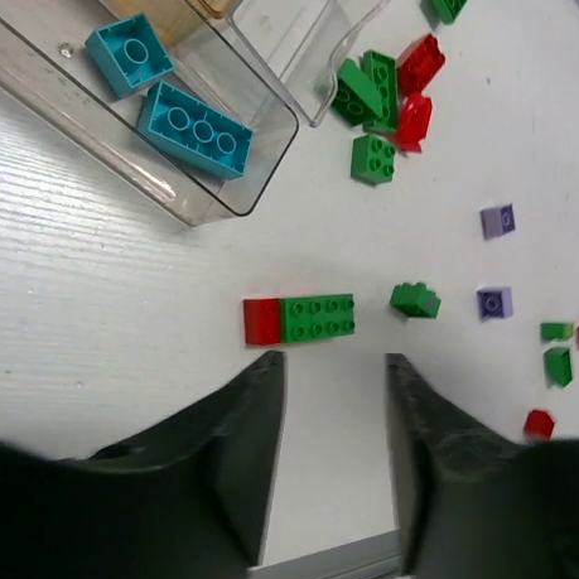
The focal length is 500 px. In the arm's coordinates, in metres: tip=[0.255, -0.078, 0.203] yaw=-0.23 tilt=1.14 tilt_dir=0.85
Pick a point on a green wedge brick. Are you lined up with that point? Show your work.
Green wedge brick: at (356, 101)
Going straight down, the gripper lands at: (108, 345)
Gap right in the picture ≈ 0.169 m
Gap up in the picture ≈ 0.189 m
Picture right, in the arm's axes = (cos(yaw), sin(yaw)) = (cos(-0.23), sin(-0.23)) = (0.974, -0.228)
Picture up, in the arm's axes = (-sin(yaw), cos(yaw)) = (0.228, 0.974)
Move = gap right × picture right + gap up × picture up = 0.169 × (0.974, -0.228) + 0.189 × (0.228, 0.974) = (0.208, 0.146) m
New position = tip + move = (0.255, -0.078) + (0.208, 0.146) = (0.463, 0.068) m
Distance to move = √(0.208² + 0.146²) = 0.254 m
Lined up (within 0.02 m)? 0.254 ≥ 0.02, so no
